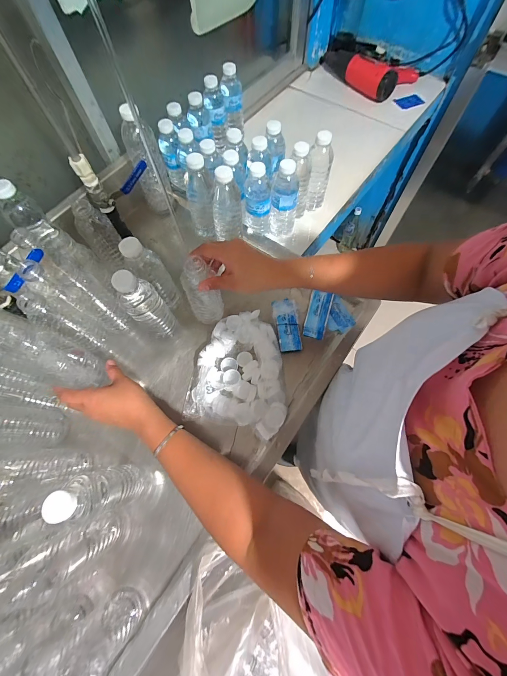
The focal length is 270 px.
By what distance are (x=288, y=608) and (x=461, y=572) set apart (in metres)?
0.157

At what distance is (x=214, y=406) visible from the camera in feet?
1.513

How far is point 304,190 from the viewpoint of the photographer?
63.1 cm

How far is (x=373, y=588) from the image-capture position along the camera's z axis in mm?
183

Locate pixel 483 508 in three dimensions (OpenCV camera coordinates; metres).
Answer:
(0.130, 0.096, 0.154)

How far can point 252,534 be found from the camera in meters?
0.282

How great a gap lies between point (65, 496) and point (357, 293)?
446 mm

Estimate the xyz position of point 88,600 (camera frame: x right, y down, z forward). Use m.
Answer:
(-0.240, 0.382, 0.397)

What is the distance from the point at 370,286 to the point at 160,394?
39.8cm

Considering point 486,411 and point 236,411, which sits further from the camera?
point 236,411

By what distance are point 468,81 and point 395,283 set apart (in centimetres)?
93.4

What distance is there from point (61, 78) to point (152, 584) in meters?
0.856

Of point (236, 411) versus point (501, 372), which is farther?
point (236, 411)

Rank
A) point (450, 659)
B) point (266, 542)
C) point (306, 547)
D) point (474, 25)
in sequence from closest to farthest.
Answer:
1. point (450, 659)
2. point (306, 547)
3. point (266, 542)
4. point (474, 25)

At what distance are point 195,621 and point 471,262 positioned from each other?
56.3 cm

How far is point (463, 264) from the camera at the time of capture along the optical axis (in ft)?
0.989

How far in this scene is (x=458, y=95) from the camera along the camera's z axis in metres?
0.859

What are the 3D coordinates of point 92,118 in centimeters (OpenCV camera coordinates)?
(-31.2, -42.6, 53.0)

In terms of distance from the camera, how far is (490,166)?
1.658 m

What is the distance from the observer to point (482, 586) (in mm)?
141

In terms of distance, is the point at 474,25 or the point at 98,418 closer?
the point at 98,418

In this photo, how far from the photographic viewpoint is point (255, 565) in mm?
266

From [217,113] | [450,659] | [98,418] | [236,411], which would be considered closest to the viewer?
[450,659]
